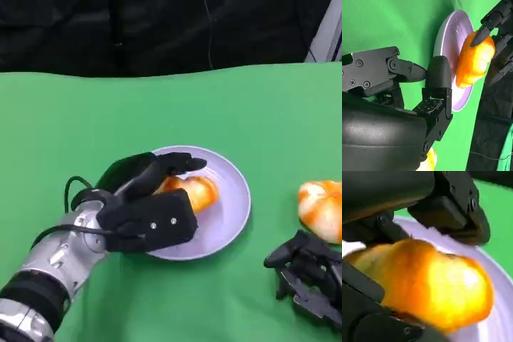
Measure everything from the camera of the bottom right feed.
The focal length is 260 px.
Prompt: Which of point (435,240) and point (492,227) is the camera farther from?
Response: Point (492,227).

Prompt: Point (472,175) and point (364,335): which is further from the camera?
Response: Point (472,175).

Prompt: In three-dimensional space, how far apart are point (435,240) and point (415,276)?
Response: 0.146 m.

